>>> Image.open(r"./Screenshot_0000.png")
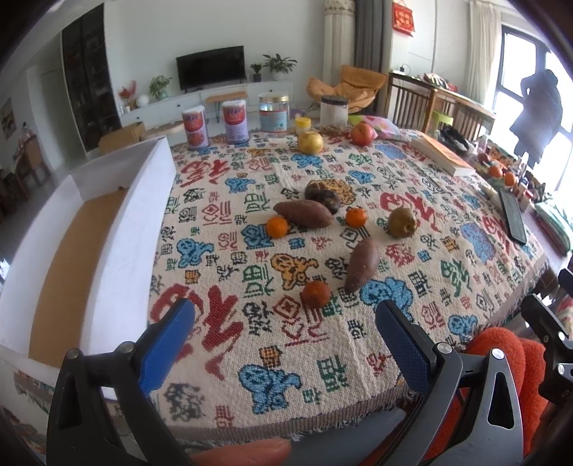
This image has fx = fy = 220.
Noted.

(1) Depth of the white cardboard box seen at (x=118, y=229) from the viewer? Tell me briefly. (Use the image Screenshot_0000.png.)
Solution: Estimated at 7.8 inches.
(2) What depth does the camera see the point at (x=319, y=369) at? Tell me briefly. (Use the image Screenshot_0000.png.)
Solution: Maybe 7.7 inches.
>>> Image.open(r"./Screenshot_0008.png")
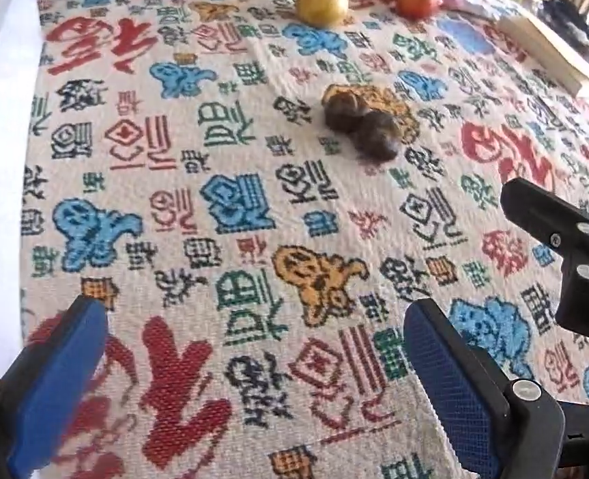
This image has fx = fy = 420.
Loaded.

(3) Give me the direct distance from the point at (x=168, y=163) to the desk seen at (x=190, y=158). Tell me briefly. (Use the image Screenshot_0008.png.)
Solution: Approximately 0.7 inches.
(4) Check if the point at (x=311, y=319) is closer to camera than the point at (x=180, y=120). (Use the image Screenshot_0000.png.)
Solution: yep
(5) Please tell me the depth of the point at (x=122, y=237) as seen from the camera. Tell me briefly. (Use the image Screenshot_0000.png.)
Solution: Looks like 7.9 inches.
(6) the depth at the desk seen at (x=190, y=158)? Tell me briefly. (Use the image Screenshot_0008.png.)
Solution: Depth: 11.9 inches.
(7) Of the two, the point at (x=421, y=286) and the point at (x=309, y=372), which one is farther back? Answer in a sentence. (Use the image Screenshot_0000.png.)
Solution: The point at (x=421, y=286) is further away.
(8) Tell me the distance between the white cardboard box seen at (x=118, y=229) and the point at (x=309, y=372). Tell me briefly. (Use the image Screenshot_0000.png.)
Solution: Estimated: 10.1 inches.
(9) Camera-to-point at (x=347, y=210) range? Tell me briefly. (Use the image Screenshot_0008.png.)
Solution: About 11.9 inches from the camera.
